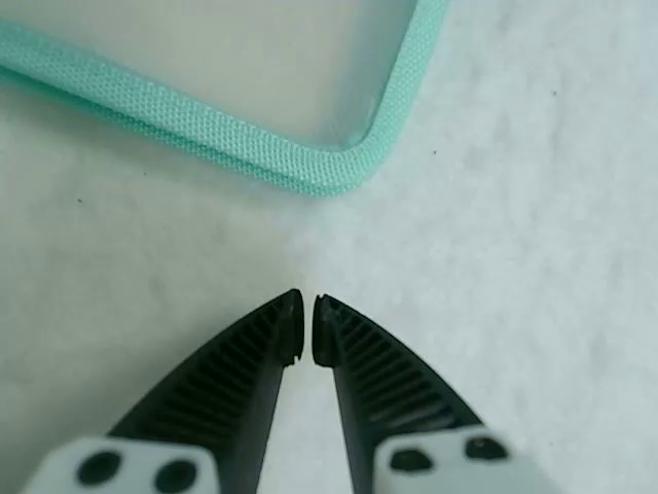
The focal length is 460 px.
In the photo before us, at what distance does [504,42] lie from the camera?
7.64 inches

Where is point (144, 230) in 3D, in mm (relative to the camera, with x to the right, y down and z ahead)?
(-68, -6, 160)

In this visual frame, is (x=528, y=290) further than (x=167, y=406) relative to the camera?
Yes

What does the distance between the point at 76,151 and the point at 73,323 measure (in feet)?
0.19

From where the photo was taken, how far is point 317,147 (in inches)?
6.65

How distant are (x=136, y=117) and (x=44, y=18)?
45 millimetres

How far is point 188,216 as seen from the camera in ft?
0.54

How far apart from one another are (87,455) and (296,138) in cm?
11.9

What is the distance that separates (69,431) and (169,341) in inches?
1.63

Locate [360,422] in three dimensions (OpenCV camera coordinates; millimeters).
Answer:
(4, 35, 93)

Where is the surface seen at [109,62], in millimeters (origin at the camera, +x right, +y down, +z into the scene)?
(-78, -62, 156)

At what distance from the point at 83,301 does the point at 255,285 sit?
0.06 m

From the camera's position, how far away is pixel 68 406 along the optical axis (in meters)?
0.15

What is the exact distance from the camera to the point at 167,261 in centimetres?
16.1

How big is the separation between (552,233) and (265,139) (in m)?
0.12

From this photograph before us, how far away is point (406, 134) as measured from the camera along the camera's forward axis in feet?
0.60

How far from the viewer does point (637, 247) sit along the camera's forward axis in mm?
205

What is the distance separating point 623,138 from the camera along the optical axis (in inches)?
8.08

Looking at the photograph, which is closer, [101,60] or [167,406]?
[167,406]

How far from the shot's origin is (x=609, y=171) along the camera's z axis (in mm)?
203
